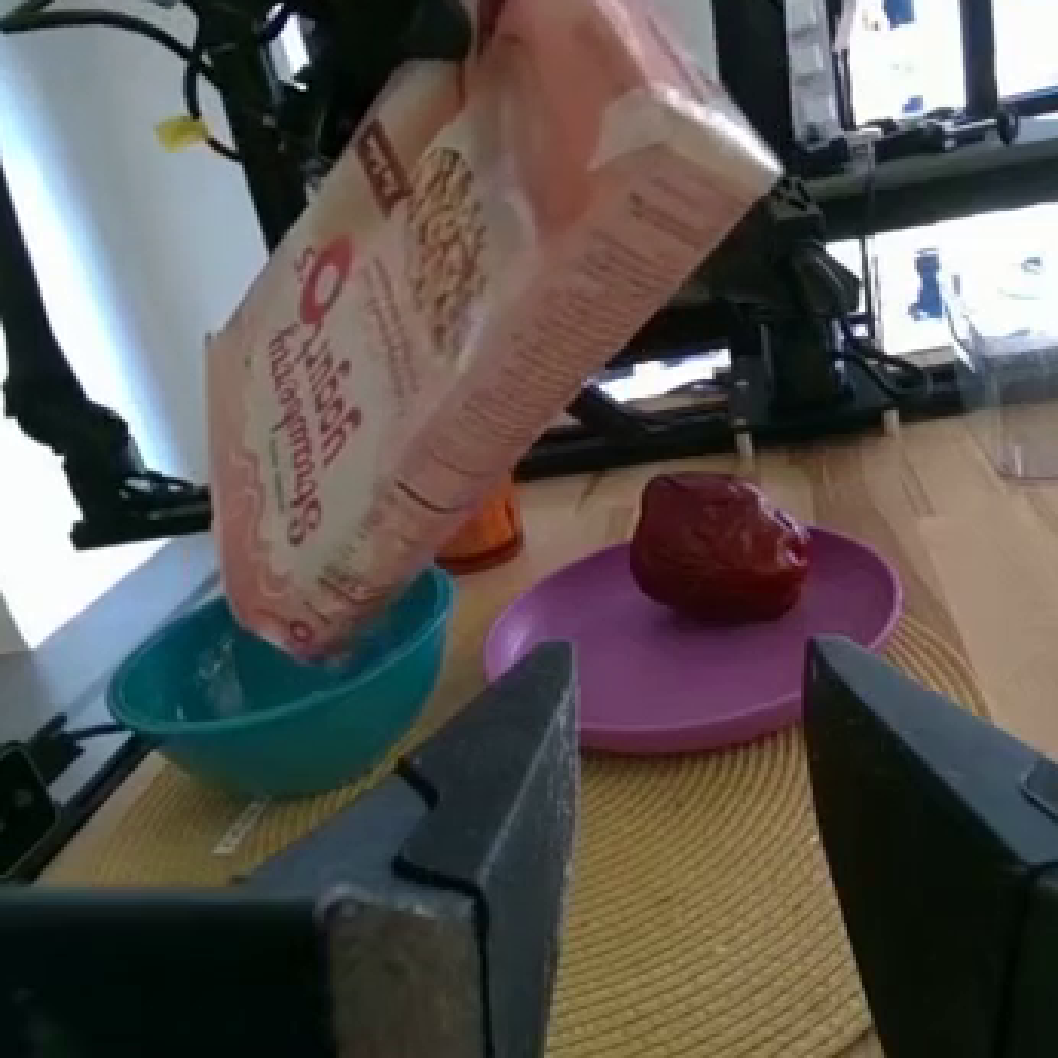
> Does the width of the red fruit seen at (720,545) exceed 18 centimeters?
no
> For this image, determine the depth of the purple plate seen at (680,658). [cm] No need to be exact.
~47 centimeters
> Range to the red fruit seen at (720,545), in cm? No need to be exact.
~46 centimeters
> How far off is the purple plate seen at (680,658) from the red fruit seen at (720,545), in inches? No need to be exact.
~2 inches
